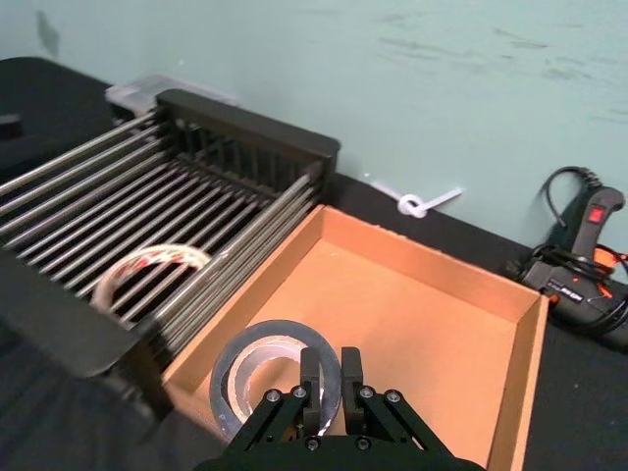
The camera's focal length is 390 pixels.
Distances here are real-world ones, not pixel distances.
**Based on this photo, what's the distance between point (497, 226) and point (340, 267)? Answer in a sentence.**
The direct distance between point (497, 226) and point (340, 267) works out to 0.17 meters.

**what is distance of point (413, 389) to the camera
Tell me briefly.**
From the lens, point (413, 389) is about 0.27 meters away.

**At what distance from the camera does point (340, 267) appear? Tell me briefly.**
The depth of point (340, 267) is 0.36 meters.

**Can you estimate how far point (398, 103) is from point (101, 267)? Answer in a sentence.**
The real-world distance between point (101, 267) and point (398, 103) is approximately 0.31 meters.

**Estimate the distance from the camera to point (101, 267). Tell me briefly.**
Along the camera's viewing axis, point (101, 267) is 0.33 meters out.

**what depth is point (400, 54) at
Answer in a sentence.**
The estimated depth of point (400, 54) from the camera is 0.35 meters.

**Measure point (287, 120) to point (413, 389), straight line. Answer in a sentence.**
Measured in 3D, the distance from point (287, 120) to point (413, 389) is 0.34 meters.

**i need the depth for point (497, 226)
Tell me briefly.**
The depth of point (497, 226) is 0.40 meters.

